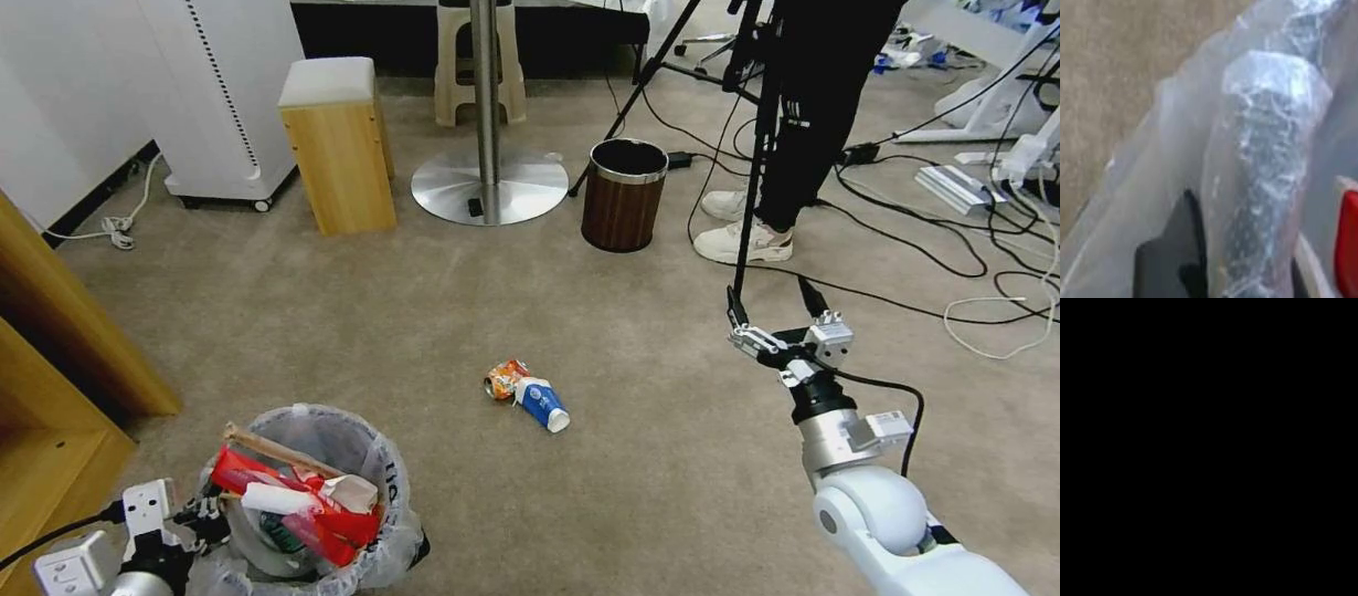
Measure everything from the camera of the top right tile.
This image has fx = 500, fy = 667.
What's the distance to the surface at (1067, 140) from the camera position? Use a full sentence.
The photo places the surface at (1067, 140) at a depth of 54.8 cm.
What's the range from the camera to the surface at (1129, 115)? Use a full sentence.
Judging by eye, the surface at (1129, 115) is 58.2 cm from the camera.
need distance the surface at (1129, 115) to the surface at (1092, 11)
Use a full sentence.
Going straight from the surface at (1129, 115) to the surface at (1092, 11) covers 14.8 cm.
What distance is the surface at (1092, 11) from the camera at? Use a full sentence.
The surface at (1092, 11) has a depth from the camera of 66.6 cm.
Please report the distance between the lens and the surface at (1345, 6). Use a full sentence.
From where the picture was taken, the surface at (1345, 6) is about 13.4 cm away.
